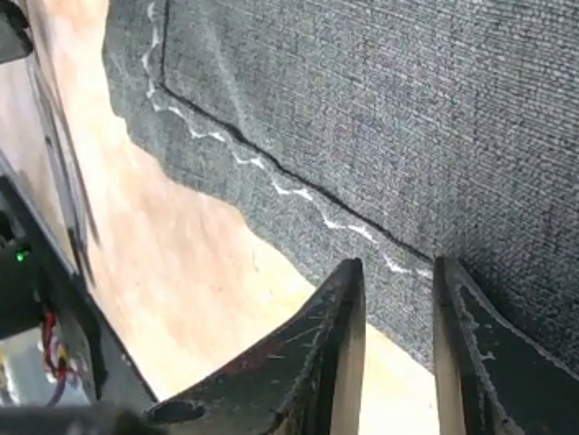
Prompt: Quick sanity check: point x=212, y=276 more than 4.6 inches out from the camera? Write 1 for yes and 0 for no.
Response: 1

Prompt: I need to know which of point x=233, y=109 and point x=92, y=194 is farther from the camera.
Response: point x=92, y=194

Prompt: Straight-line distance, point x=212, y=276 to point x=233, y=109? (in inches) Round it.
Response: 4

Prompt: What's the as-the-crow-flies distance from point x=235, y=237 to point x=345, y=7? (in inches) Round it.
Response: 5

